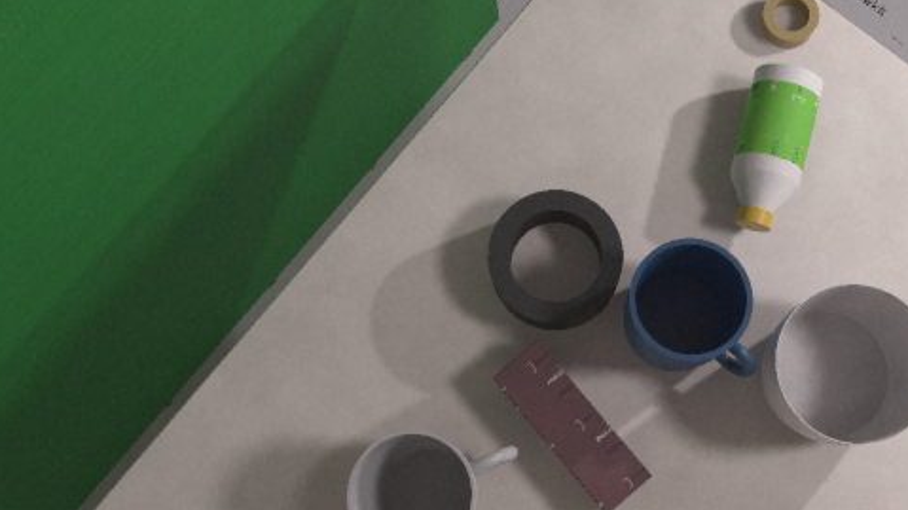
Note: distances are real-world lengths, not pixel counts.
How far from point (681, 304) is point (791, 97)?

0.19 metres

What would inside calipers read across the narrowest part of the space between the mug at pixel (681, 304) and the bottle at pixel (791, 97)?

0.05 metres

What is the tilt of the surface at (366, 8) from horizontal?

90°

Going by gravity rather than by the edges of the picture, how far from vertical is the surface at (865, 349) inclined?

90°

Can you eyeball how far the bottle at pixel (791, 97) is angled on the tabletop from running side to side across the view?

74°

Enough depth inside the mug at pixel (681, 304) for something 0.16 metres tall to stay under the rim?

no

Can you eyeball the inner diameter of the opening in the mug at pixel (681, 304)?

0.08 metres

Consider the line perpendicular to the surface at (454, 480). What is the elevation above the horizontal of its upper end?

90°

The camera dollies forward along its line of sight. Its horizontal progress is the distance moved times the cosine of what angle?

78°

